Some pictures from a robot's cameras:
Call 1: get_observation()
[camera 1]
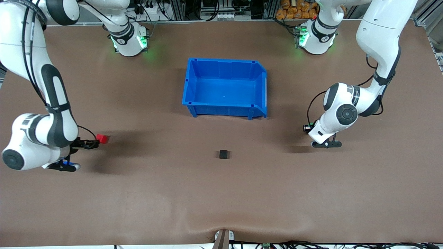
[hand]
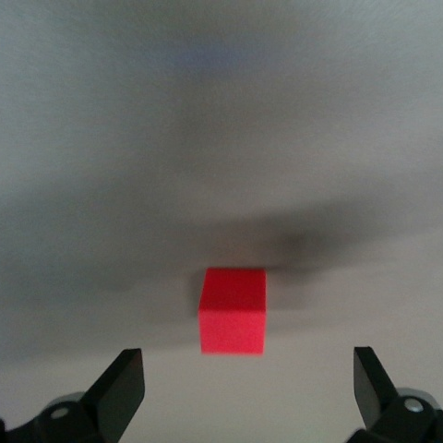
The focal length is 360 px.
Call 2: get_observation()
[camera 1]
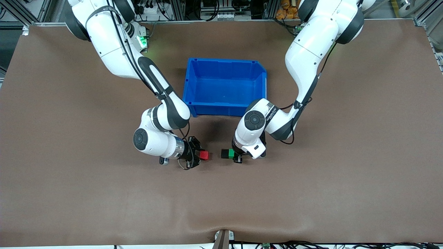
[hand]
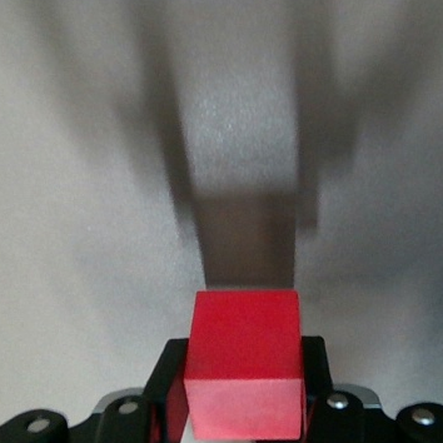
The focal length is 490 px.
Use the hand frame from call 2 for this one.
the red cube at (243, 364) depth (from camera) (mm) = 144
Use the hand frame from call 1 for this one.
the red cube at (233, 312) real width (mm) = 36
